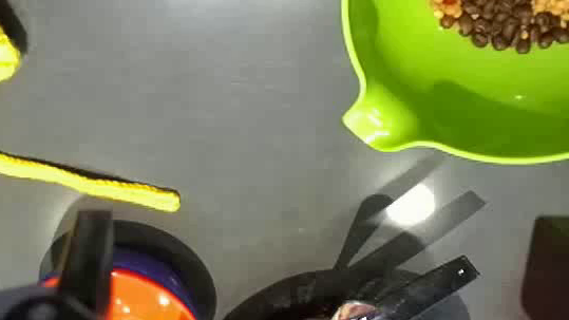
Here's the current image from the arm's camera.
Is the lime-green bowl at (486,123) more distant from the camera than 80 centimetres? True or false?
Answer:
False
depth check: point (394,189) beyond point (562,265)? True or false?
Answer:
True
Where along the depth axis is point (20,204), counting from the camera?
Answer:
It's about 55.7 centimetres away.
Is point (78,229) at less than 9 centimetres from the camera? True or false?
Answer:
False
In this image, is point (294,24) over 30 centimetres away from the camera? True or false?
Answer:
True
